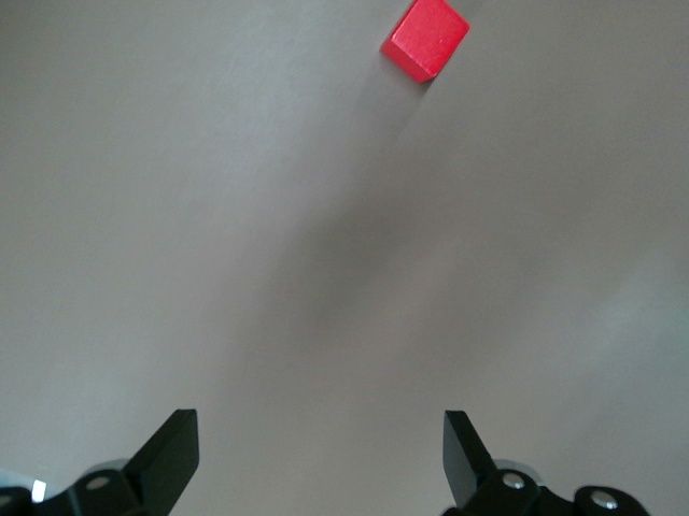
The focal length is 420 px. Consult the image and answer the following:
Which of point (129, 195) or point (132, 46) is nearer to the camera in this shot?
point (132, 46)

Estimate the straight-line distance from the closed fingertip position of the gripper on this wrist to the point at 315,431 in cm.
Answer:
33.7

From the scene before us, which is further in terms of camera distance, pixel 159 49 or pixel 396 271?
pixel 396 271

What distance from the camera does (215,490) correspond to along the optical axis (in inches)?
18.66

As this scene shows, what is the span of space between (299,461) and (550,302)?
1.114 feet

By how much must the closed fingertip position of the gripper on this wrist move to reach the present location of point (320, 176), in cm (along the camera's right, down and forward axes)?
(-1.6, -14.3, 23.1)

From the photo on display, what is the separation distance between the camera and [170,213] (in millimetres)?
387

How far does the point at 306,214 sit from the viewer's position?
0.404 metres

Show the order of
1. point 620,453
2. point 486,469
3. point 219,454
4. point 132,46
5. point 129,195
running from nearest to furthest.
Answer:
point 486,469 < point 132,46 < point 129,195 < point 219,454 < point 620,453

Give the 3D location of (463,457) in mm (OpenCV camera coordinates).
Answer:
(34, 57, 122)

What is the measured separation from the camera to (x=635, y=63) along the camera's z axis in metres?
0.404

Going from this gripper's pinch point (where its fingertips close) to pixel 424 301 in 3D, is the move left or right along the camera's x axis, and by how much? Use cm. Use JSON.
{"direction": "right", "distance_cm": 9.2}

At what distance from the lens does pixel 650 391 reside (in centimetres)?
51.7

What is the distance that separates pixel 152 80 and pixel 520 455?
0.576 meters

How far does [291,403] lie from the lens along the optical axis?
0.460 meters

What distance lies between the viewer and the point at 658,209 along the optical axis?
451mm

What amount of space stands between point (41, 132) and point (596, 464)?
71.8 centimetres

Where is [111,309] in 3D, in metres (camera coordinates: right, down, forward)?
(-0.231, 0.046, 0.405)

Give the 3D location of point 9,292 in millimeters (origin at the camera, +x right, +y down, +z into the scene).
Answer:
(-318, 29, 388)

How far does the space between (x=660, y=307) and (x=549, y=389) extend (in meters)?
0.161

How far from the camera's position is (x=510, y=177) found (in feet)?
1.378

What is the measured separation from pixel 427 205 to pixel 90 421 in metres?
0.415

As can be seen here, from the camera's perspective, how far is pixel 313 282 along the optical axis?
1.391 feet

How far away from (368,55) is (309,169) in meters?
0.114

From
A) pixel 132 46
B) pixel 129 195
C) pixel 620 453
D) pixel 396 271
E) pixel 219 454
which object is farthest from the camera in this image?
pixel 620 453

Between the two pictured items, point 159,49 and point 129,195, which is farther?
point 129,195

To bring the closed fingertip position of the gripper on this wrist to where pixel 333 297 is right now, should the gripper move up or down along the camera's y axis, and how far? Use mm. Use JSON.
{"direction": "up", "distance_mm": 26}
